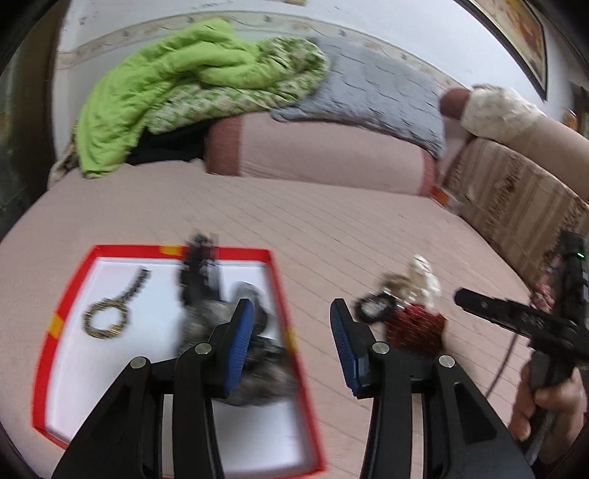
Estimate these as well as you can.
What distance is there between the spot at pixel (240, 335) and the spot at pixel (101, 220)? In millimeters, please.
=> approx. 417 millimeters
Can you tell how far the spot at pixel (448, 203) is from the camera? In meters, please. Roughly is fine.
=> approx. 0.66 meters
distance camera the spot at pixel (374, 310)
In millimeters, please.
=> approx. 263 millimeters
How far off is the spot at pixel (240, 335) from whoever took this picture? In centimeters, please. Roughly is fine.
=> approx. 10 centimeters
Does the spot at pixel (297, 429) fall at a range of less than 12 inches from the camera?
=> yes
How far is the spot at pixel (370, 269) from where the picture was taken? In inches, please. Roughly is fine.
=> approx. 14 inches
